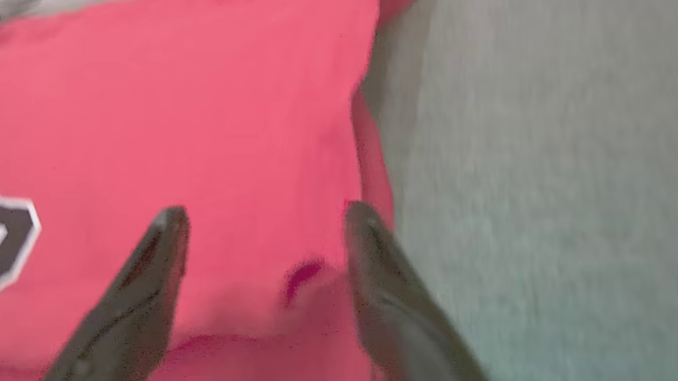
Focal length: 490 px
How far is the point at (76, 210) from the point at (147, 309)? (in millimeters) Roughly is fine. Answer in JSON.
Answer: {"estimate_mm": 127}
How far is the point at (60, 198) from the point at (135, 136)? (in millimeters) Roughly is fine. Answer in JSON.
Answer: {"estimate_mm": 41}
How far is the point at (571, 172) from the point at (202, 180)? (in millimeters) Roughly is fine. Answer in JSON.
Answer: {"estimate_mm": 119}
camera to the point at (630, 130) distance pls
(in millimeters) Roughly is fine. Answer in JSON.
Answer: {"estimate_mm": 158}
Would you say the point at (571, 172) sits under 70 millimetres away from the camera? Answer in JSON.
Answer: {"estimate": false}
